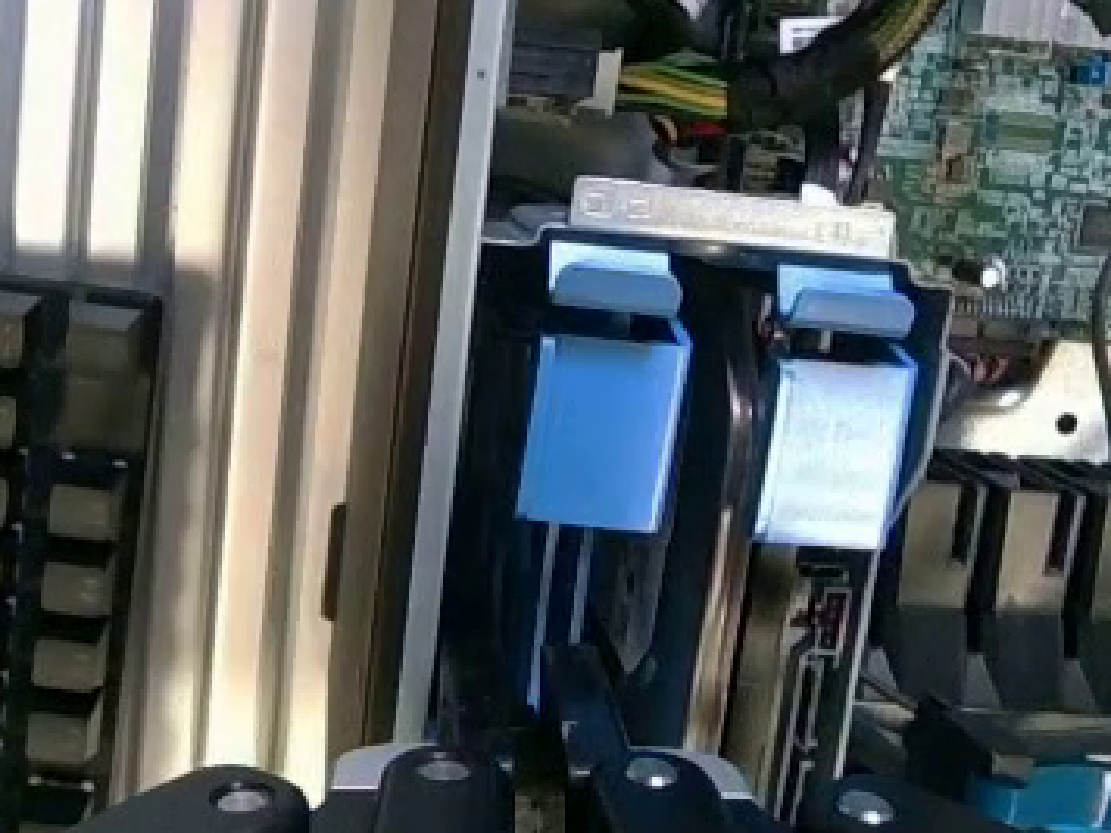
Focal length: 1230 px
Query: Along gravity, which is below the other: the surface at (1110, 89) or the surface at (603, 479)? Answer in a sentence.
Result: The one that's lower is the surface at (1110, 89).
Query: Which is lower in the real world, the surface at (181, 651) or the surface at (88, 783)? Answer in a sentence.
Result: Of the surface at (181, 651) and the surface at (88, 783), the surface at (181, 651) is lower.
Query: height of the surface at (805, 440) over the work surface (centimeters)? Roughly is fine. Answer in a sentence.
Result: Relative to the work surface, the height of the surface at (805, 440) is 15 centimetres.
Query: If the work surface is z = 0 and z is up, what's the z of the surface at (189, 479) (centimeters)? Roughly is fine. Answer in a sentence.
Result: Relative to the work surface, the height of the surface at (189, 479) is 0 centimetres.
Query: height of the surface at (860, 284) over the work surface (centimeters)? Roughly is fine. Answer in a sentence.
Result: The surface at (860, 284) is 16 centimetres above the work surface.
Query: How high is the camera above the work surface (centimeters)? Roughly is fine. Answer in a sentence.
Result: The lens's height over the work surface is 31 centimetres.
